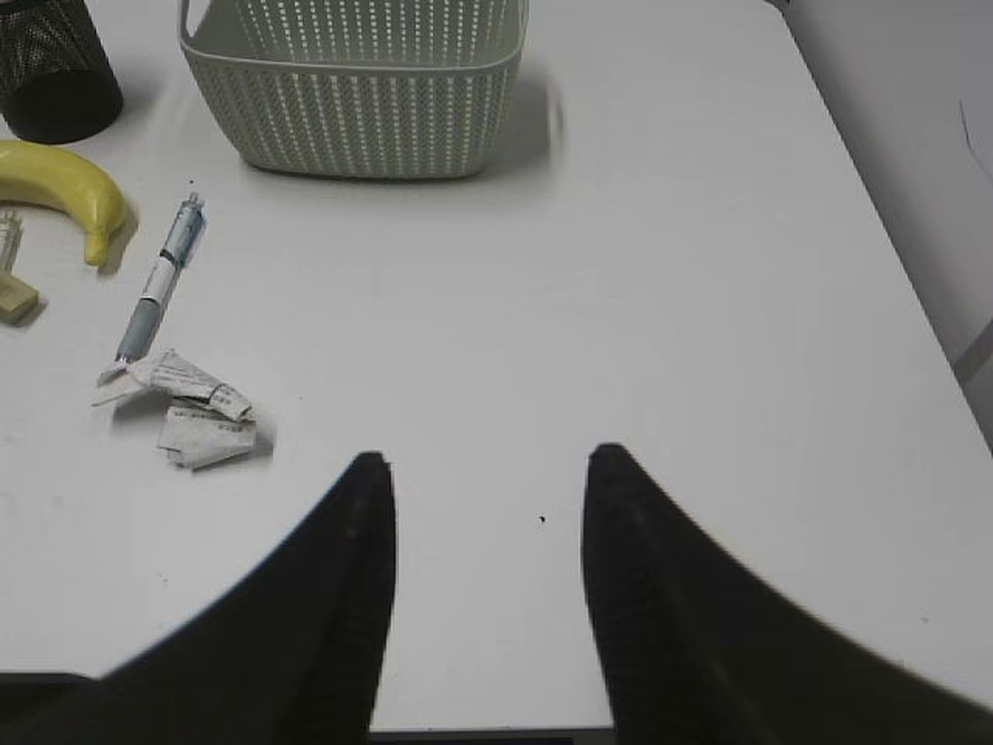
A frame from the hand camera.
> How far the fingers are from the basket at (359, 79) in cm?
I estimate 36.4 centimeters.
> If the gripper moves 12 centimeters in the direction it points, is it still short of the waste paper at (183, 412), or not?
Yes
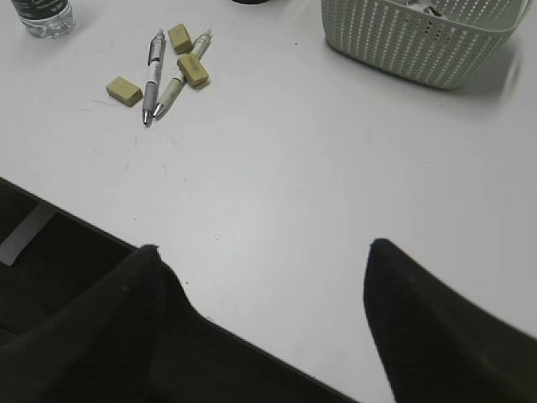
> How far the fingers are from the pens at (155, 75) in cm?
I estimate 39.0 centimeters.
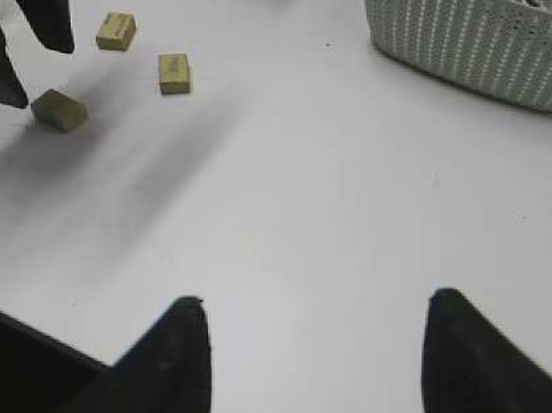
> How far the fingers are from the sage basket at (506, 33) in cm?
I estimate 37.2 centimeters.
